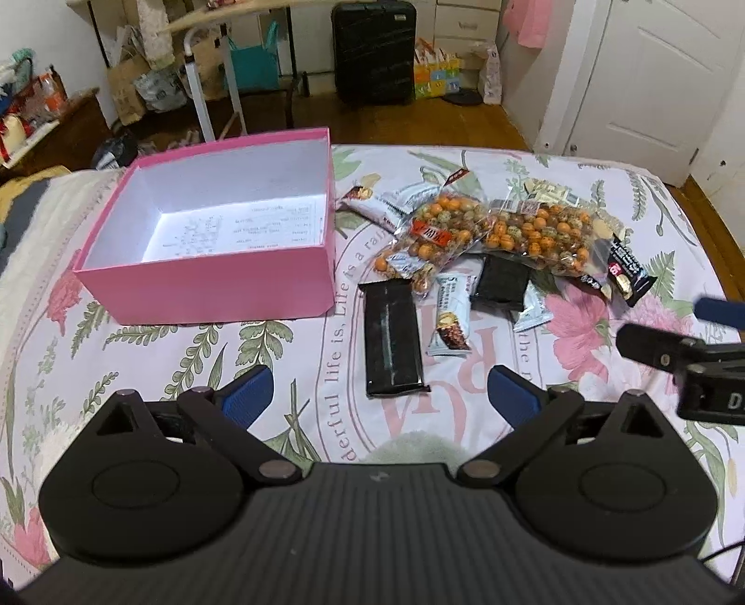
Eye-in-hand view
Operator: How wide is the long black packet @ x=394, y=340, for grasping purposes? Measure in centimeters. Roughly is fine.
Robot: 5 centimeters
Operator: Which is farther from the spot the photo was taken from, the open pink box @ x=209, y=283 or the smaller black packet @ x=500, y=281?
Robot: The smaller black packet sits farther back.
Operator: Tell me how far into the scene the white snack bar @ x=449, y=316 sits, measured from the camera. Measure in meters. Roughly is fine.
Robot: It's about 0.35 meters away.
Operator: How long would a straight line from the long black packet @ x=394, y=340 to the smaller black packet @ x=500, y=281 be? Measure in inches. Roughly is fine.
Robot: It comes to 5 inches.
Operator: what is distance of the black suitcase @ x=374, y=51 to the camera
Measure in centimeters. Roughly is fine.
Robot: Somewhere near 127 centimeters.
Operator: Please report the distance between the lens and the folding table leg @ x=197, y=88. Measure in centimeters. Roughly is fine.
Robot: The depth is 78 centimeters.
